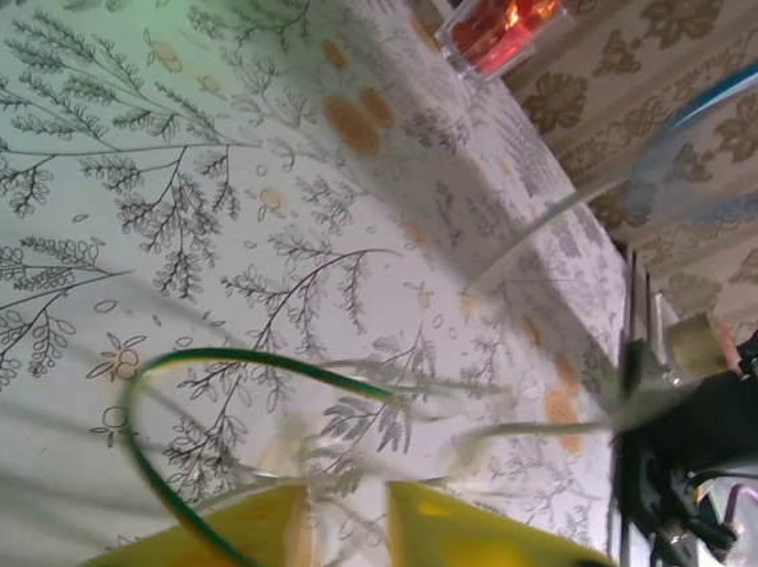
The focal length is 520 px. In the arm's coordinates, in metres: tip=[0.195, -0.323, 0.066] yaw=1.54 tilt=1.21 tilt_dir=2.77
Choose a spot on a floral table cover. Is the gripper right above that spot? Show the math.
Floral table cover: pixel (143, 179)
Where the gripper would land: (199, 558)
Error right in the picture ≈ -0.040 m
Error up in the picture ≈ 0.107 m
Picture right, in the arm's axes = (cos(yaw), sin(yaw)) = (cos(1.54), sin(1.54)) = (0.031, 1.000)
Picture up, in the arm's axes = (-sin(yaw), cos(yaw)) = (-1.000, 0.031)
Move = error right × picture right + error up × picture up = -0.040 × (0.031, 1.000) + 0.107 × (-1.000, 0.031) = (-0.108, -0.037) m
New position = tip + move = (0.195, -0.323) + (-0.108, -0.037) = (0.087, -0.360) m
Distance to move = √((-0.108)² + (-0.037)²) = 0.114 m
Lined up (within 0.02 m)? 0.114 ≥ 0.02, so no
